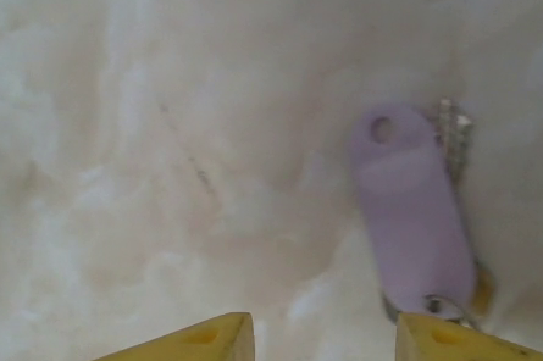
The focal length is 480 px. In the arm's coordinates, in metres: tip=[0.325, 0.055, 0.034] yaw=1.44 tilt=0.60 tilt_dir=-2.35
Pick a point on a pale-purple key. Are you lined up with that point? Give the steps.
Pale-purple key: at (404, 192)
Where the gripper would land if lowered vertically: (374, 293)
Gap right in the picture ≈ 0.007 m
Gap up in the picture ≈ 0.026 m
Picture right, in the arm's axes = (cos(yaw), sin(yaw)) = (cos(1.44), sin(1.44)) = (0.130, 0.991)
Picture up, in the arm's axes = (-sin(yaw), cos(yaw)) = (-0.991, 0.130)
Move = gap right * picture right + gap up * picture up = 0.007 * (0.130, 0.991) + 0.026 * (-0.991, 0.130) = (-0.025, 0.010) m
Target = tip + move = (0.325, 0.055) + (-0.025, 0.010) = (0.300, 0.065) m
Distance to move = sqrt((-0.025)^2 + 0.010^2) = 0.027 m
Lined up (within 0.02 m)? 0.027 >= 0.02, so no
